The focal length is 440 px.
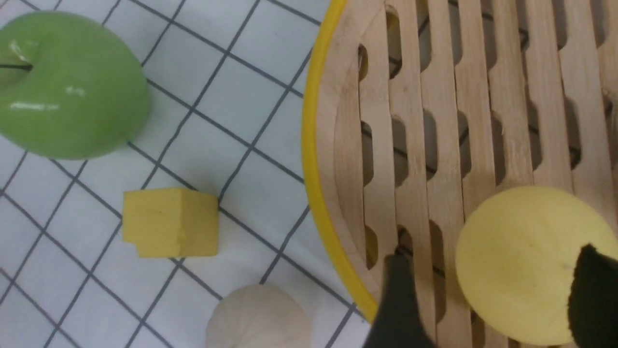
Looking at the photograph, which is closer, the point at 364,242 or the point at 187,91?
the point at 364,242

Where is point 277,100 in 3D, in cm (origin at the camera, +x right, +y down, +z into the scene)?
(-2.4, -4.8, 25.8)

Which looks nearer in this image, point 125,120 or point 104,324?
point 125,120

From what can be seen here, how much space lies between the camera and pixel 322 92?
18.5 cm

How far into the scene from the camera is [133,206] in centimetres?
23.4

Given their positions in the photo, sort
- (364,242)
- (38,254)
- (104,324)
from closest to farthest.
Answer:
(364,242)
(104,324)
(38,254)

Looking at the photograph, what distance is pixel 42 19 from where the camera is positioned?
0.23 meters

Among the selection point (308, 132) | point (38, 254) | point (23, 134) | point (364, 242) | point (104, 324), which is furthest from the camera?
point (38, 254)

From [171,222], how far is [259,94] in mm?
91

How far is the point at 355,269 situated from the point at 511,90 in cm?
10.7

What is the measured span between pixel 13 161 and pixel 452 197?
11.77 inches

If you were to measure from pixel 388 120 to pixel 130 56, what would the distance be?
5.93 inches

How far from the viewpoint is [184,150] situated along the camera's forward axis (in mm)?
271

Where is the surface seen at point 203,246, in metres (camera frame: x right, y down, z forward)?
(-0.063, 0.035, 0.239)

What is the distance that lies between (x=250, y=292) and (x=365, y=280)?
0.07 metres

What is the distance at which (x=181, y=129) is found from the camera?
0.27 metres

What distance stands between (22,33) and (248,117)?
0.12 m

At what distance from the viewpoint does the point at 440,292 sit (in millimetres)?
190

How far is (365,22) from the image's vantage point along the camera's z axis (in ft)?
0.68

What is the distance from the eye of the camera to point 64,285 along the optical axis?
28.1cm

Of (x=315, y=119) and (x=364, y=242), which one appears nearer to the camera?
(x=315, y=119)

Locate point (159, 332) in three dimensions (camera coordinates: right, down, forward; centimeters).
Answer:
(-9.3, 8.8, 25.7)

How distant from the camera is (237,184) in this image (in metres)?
0.26
